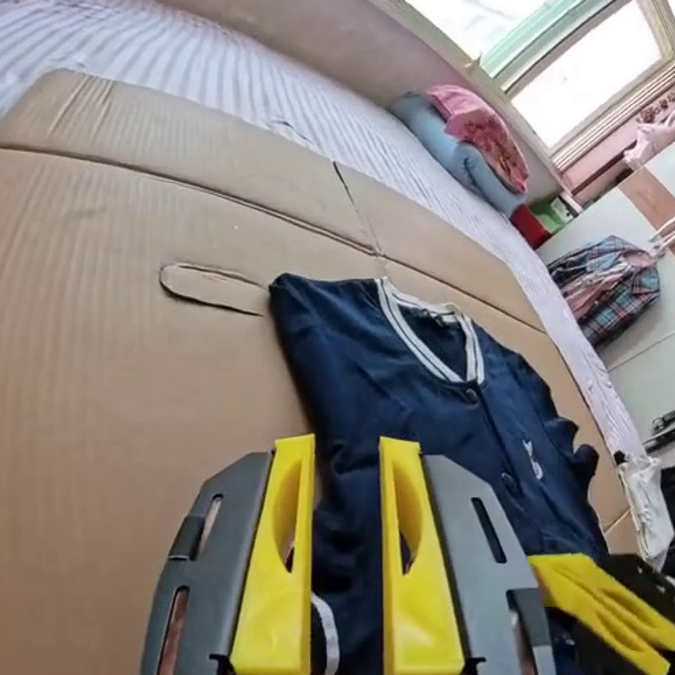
| the spot at pixel x=73, y=653 vs the spot at pixel x=488, y=202 nearer camera | the spot at pixel x=73, y=653 |
| the spot at pixel x=332, y=663 vs the spot at pixel x=551, y=198 nearer camera | the spot at pixel x=332, y=663 |
| distance camera to the spot at pixel x=273, y=215 | 59.3 centimetres |
